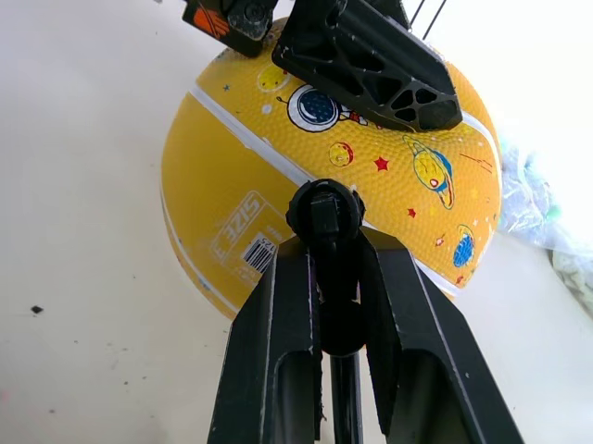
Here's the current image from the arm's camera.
In this image, which is closer: the spot at <235, 276> or the black fitting at <324, 215>? Use a full sentence.
=> Looking at the spot at <235, 276> and the black fitting at <324, 215>, what sits nearer the lens is the black fitting at <324, 215>.
In this image, which is closer: the spot at <305, 39> or the spot at <181, 230>? Use a full sentence.
=> Looking at the spot at <305, 39> and the spot at <181, 230>, what sits nearer the lens is the spot at <305, 39>.
In this image, which is closer: the ball at <279, 157> or the spot at <388, 285>? Use a full sentence.
=> Looking at the ball at <279, 157> and the spot at <388, 285>, what sits nearer the lens is the spot at <388, 285>.
In this image, which is closer: the spot at <260, 148> or the spot at <410, 268>? Use a full sentence.
=> Looking at the spot at <260, 148> and the spot at <410, 268>, what sits nearer the lens is the spot at <410, 268>.
How far apart, point to point, are the ball at <279, 157> and the black fitting at <324, 215>? Use a full sentence.
=> The segment joining the ball at <279, 157> and the black fitting at <324, 215> has a length of 0.041 meters.
distance camera the spot at <296, 34>
Use a full sentence.
=> From the viewpoint of this photo, the spot at <296, 34> is 0.107 meters away.
